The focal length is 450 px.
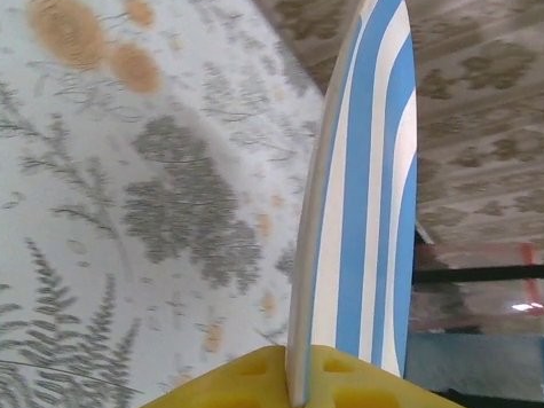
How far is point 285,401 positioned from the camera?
0.227 feet

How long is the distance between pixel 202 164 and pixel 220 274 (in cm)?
7.2

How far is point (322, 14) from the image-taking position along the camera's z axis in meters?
0.42

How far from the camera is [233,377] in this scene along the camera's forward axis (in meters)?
0.08

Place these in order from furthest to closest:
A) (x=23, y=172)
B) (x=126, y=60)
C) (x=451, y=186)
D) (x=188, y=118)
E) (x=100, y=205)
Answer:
1. (x=451, y=186)
2. (x=188, y=118)
3. (x=126, y=60)
4. (x=100, y=205)
5. (x=23, y=172)

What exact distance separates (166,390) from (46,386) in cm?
6.7

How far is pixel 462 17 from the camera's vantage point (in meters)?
0.40

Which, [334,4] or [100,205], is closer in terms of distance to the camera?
[100,205]

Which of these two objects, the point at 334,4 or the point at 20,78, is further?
the point at 334,4

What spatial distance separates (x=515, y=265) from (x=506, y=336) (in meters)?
0.07

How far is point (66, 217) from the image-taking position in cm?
21.2

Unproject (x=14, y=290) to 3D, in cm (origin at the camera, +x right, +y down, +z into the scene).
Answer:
(-10.7, 3.6, 18.8)

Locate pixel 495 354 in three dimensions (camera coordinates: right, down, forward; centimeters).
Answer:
(18.3, 12.4, 35.7)

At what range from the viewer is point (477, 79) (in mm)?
460

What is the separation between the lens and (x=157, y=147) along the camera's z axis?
26.5 cm

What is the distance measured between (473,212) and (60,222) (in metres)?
0.63

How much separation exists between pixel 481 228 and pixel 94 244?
0.66 m

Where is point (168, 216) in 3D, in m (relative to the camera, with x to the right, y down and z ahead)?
(-0.060, 0.007, 0.263)

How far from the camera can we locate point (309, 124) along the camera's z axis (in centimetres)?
42.7

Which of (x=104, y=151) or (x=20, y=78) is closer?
(x=20, y=78)

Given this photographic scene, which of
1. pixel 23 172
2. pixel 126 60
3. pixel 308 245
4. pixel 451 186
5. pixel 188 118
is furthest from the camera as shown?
pixel 451 186

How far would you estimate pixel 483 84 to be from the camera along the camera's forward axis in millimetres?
463
